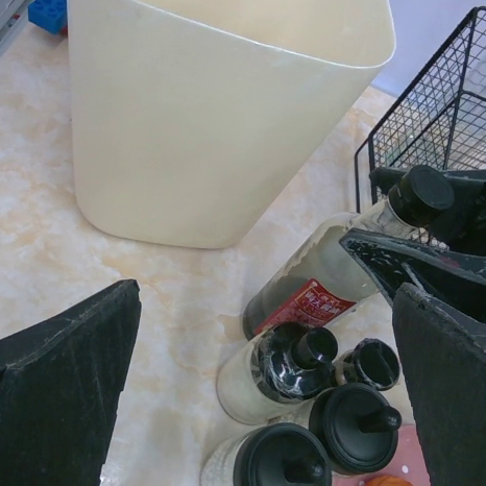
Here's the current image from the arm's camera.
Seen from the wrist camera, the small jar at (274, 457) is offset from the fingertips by 0.008 metres right.
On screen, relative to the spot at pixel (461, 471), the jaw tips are higher.
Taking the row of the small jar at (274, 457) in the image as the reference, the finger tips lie above it.
